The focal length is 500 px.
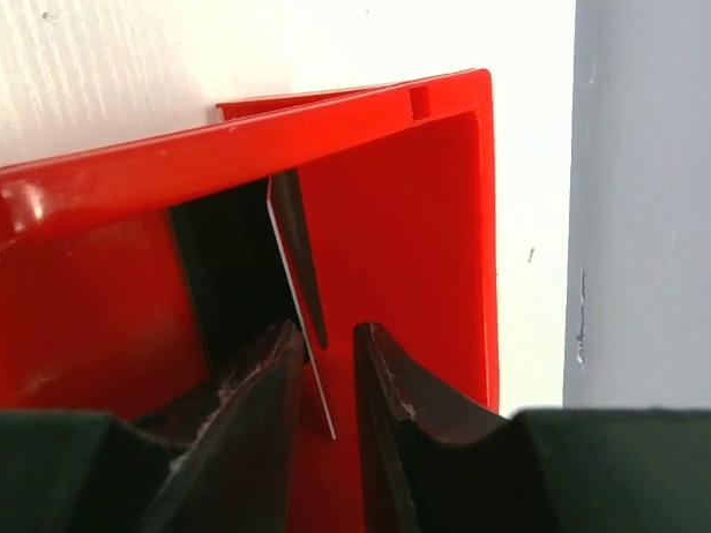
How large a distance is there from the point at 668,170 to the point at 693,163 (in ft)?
0.053

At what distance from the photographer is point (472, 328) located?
0.161 m

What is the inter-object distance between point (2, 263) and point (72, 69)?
0.177 ft

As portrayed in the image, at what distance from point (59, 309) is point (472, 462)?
0.128 meters

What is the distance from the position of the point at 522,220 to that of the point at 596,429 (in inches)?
13.11

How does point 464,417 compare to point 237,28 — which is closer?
point 464,417

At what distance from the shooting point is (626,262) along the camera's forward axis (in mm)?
435

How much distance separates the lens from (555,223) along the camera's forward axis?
1.292 ft

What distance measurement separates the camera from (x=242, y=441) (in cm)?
7.0

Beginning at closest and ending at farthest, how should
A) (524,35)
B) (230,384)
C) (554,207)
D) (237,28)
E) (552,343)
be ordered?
(230,384) < (237,28) < (524,35) < (554,207) < (552,343)

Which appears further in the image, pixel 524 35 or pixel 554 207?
pixel 554 207

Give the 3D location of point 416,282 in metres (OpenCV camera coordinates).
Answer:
(0.020, 0.005, 0.168)

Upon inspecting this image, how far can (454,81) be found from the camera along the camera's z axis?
0.407ft

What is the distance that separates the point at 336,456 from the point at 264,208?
8.8 centimetres

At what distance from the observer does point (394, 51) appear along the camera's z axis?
0.222 m

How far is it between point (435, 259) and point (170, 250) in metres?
0.084

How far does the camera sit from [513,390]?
0.392 m

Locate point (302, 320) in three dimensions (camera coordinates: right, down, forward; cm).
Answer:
(-2.1, 2.2, 20.0)

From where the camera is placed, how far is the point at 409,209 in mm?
158

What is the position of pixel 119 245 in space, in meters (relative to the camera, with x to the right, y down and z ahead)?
(-0.069, -0.006, 0.143)

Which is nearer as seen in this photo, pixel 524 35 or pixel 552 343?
pixel 524 35

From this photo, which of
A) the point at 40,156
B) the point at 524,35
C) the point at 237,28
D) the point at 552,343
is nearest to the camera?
the point at 40,156

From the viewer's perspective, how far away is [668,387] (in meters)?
0.448
